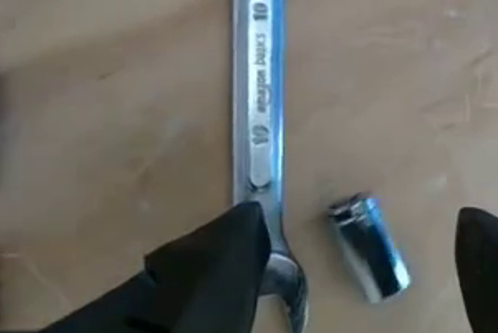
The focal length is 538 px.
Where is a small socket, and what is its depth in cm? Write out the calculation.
Pixel: (370, 245)
Edges: (348, 199), (392, 298)
Apparent span = sqrt((392 - 348)**2 + (298 - 199)**2) = 108 px
Physical span ~ 2.1 cm
Depth = focal length * physical span / apparent span = 538 * 2.1 / 108 = 10.5 cm
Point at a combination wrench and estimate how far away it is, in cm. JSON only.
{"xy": [254, 53], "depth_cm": 10.3}
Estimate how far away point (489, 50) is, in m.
0.12
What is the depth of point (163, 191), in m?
0.10
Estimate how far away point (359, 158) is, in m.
0.11
